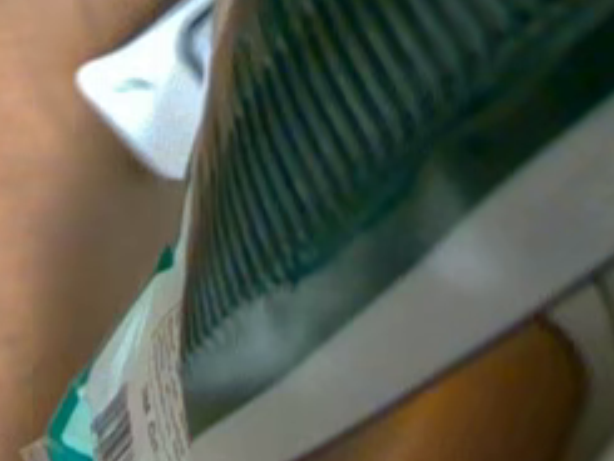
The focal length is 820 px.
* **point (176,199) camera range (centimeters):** 51
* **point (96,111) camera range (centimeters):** 47
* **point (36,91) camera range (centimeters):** 44
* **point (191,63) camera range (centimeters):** 43
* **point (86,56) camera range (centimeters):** 46
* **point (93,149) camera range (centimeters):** 47
